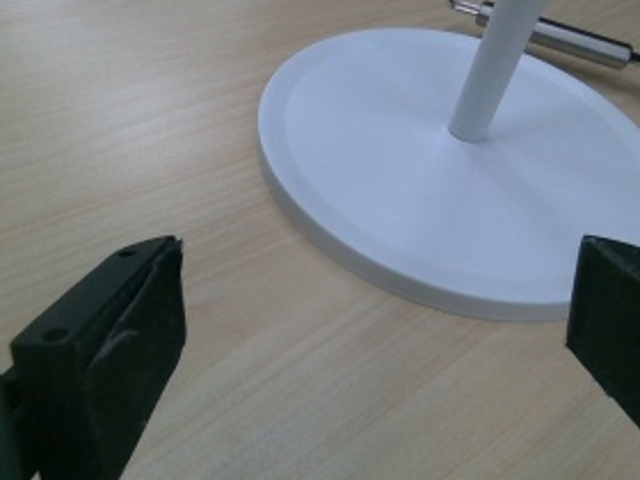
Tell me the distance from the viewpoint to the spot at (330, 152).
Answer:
22.8 cm
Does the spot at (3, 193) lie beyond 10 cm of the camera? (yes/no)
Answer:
yes
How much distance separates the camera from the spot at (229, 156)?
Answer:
23.5 cm
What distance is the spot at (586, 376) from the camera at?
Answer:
18.0 cm
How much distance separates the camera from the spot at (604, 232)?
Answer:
21.4 cm
